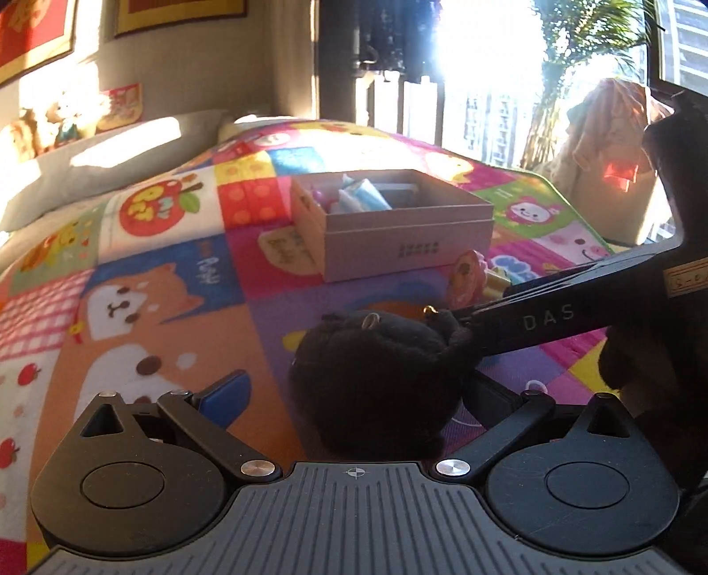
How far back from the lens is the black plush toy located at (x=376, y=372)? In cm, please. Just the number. 12.5
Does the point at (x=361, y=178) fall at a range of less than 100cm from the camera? Yes.
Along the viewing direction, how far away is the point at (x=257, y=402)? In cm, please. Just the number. 19.7
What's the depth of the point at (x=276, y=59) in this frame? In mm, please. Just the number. 1163
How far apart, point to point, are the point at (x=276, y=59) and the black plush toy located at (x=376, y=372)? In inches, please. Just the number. 59.7
